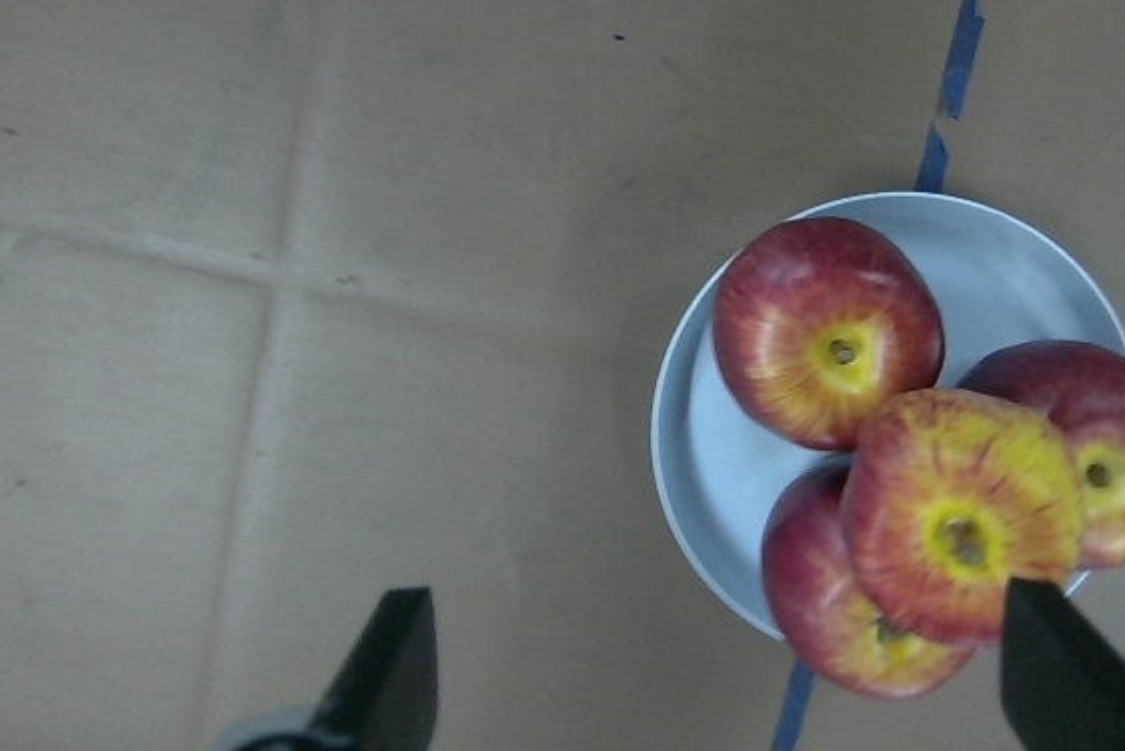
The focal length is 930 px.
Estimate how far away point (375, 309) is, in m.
0.36
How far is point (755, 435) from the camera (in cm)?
36.1
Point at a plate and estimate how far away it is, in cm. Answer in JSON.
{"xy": [1007, 289], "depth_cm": 35.5}
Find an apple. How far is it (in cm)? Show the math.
Pixel: (825, 319)
Edge pixels: (737, 398), (907, 258)
Apparent size = √((907 - 737)² + (398 - 258)²) = 220 px
Physical size ≈ 7.2 cm
Distance = focal length × physical size / apparent size = 930 × 7.2 / 220 = 30.4 cm
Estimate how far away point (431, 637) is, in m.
0.14
